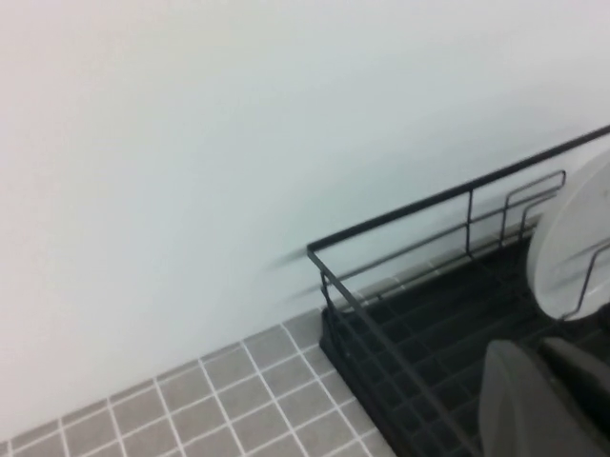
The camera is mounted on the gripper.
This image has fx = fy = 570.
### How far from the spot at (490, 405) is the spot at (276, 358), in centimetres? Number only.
53

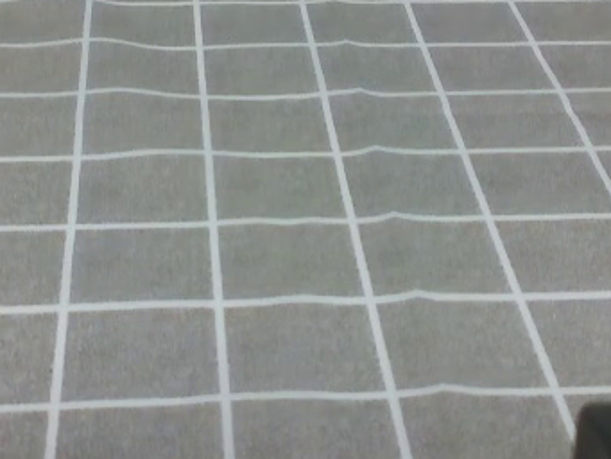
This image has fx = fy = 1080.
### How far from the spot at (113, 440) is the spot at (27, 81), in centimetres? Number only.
19

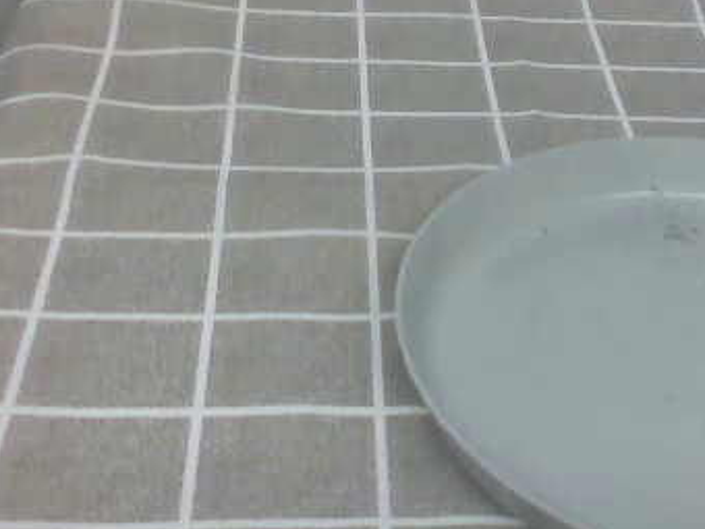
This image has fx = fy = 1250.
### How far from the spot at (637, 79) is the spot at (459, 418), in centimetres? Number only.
21

